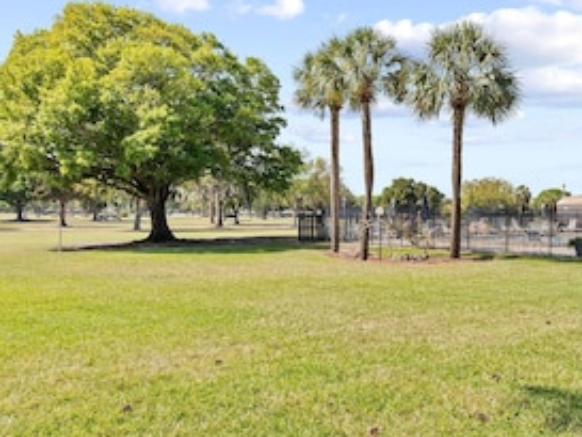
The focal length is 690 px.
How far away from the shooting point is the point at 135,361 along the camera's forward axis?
769 cm

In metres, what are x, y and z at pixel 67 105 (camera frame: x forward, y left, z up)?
(29.11, 8.75, 4.50)

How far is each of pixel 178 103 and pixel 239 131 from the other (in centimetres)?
364

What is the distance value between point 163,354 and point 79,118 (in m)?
23.2

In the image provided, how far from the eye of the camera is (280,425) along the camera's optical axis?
17.2 ft

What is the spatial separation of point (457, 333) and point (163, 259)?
1653 centimetres

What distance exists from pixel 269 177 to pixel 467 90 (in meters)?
14.2

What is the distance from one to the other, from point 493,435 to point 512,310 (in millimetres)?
6512

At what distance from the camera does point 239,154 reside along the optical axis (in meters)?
35.0

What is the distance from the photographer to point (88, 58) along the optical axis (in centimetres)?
3153

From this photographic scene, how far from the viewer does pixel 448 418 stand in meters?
5.28

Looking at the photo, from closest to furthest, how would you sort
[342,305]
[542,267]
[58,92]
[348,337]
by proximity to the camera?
[348,337], [342,305], [542,267], [58,92]

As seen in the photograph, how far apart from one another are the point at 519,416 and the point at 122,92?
2741 cm

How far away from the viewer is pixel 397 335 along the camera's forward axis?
8.91 metres

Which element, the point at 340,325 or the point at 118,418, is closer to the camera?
the point at 118,418

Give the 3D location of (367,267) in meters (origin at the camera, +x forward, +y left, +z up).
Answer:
(20.61, -2.35, -1.48)

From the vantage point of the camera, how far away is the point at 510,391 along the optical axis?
5.99 meters

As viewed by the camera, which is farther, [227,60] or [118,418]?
[227,60]

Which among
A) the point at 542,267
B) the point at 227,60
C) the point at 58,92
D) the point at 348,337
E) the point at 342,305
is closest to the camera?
the point at 348,337

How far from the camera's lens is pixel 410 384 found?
6.34 meters

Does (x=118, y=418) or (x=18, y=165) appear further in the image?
(x=18, y=165)

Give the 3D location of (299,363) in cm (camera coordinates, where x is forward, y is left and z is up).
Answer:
(736, -11, -154)

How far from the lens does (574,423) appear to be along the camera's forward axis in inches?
197
